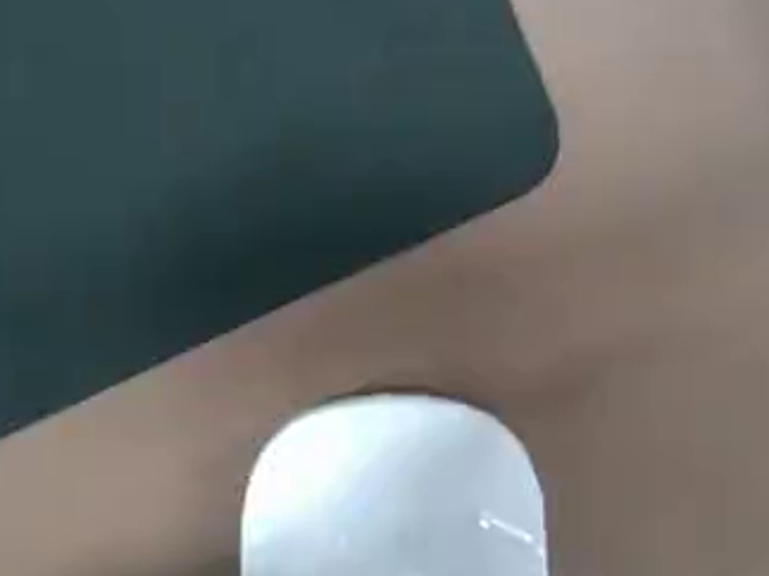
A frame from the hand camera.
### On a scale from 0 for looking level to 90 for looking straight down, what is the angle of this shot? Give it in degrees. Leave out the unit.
79

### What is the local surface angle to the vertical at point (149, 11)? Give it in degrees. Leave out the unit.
90

